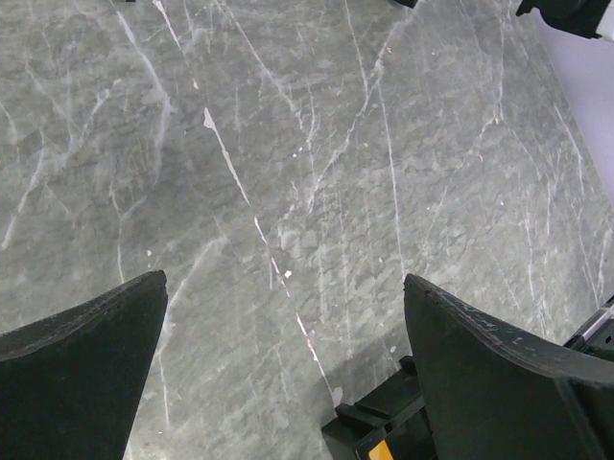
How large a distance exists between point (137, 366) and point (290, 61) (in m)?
0.393

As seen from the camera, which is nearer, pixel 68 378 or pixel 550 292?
pixel 68 378

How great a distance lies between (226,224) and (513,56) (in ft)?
1.770

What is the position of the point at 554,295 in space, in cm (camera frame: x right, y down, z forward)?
(34.4, 9.1, 57.6)

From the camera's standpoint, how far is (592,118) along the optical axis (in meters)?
0.713

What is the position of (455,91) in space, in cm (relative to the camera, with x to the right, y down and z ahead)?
(19.9, -18.6, 56.0)

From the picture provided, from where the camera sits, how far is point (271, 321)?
381 mm

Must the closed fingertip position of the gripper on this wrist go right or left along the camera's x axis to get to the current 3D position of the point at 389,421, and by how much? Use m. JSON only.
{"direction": "right", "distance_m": 0.074}

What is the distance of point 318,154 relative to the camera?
17.31 inches

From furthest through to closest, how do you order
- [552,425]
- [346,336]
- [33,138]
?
1. [346,336]
2. [33,138]
3. [552,425]

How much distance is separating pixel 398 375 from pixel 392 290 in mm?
87

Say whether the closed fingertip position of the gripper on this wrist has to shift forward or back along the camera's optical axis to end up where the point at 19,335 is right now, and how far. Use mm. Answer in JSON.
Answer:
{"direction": "back", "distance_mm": 62}

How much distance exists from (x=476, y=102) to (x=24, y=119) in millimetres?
532

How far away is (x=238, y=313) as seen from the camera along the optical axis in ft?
1.210

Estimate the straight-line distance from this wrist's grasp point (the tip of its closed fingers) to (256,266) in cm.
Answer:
23.9

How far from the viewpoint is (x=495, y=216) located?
55.1cm

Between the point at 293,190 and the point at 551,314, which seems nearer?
the point at 293,190

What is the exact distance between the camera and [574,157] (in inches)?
26.19

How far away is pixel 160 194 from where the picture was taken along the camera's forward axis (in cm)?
35.7

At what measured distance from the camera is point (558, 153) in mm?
647

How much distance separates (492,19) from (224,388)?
0.643 meters

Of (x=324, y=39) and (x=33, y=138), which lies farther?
(x=324, y=39)

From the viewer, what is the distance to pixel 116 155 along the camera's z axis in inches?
13.62

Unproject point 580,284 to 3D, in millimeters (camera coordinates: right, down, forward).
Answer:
(402, 80, 609)

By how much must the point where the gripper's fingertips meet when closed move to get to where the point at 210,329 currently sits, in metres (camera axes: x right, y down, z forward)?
(-0.075, 0.067, 0.206)

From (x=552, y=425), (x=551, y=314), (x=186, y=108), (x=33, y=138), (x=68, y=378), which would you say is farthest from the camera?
(x=551, y=314)

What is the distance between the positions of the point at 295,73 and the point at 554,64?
546 mm
